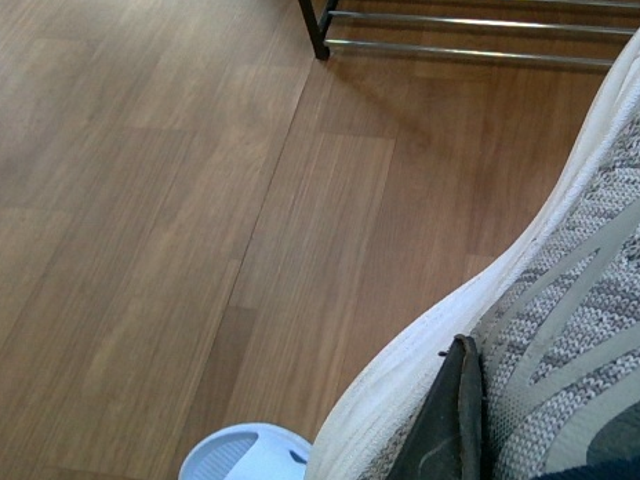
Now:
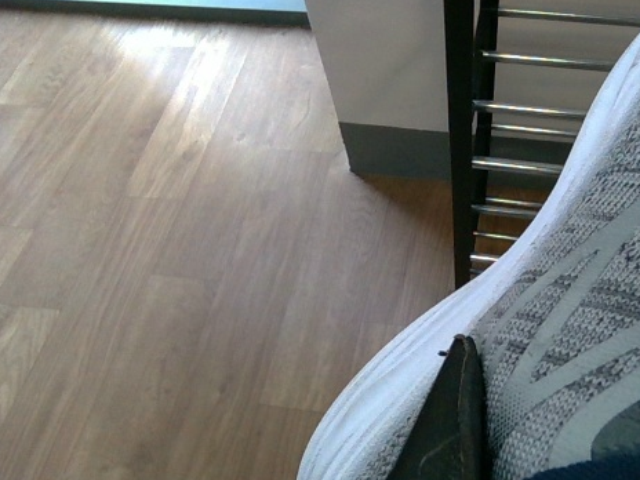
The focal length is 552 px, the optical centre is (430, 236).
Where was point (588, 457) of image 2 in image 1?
on the gripper
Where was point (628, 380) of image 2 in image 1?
on the gripper
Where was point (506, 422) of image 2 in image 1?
on the gripper
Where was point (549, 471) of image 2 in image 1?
on the gripper
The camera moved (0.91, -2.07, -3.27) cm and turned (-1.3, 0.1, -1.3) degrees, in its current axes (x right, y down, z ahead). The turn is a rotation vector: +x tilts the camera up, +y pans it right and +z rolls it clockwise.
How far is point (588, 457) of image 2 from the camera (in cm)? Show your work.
In image 1: it moves with the camera, so can't triangulate
Estimated depth ≈ 6.2 cm
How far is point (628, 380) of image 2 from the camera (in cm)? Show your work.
In image 1: it moves with the camera, so can't triangulate
Estimated depth ≈ 7.0 cm
